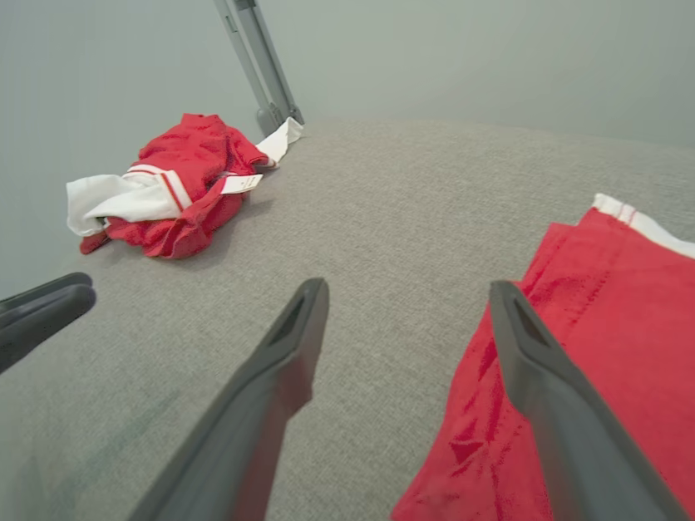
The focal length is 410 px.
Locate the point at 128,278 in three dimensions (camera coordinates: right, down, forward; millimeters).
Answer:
(-185, 15, 369)

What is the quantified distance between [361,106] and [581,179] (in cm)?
73.8

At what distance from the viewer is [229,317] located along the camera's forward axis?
28.1 centimetres

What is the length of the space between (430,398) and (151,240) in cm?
29.7

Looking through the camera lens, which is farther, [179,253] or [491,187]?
[179,253]

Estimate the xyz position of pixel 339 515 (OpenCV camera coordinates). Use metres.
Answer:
(-0.003, 0.103, 0.166)

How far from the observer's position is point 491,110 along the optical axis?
69.7 cm

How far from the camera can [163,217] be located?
0.375 meters

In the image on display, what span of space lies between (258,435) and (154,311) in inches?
10.88

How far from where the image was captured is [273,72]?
1083 mm

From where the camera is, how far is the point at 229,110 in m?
1.042

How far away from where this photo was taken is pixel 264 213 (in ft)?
1.230

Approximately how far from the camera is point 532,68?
602 mm

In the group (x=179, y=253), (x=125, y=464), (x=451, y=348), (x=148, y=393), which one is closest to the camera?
(x=451, y=348)

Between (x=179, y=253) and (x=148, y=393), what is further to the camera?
(x=179, y=253)

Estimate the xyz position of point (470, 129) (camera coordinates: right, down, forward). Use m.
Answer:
(0.122, -0.131, 0.395)

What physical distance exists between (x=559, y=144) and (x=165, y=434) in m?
0.349

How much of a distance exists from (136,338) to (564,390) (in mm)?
298

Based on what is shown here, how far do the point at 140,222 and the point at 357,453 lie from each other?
0.978 feet

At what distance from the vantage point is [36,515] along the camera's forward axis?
0.231 metres

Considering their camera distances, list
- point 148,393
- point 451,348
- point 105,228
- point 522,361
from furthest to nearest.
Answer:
point 105,228 > point 148,393 > point 451,348 > point 522,361

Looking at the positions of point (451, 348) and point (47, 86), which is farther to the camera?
point (47, 86)

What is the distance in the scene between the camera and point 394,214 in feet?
1.006
